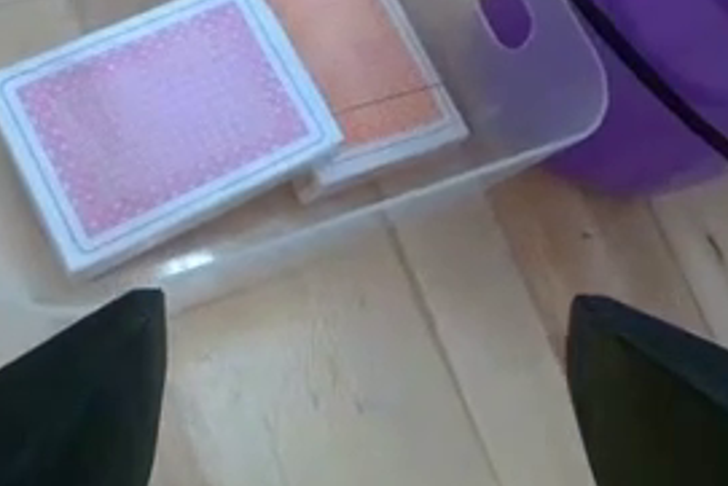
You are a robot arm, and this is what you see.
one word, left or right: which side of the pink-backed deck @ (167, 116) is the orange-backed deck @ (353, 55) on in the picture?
right
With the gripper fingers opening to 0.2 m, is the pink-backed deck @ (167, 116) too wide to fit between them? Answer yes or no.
no
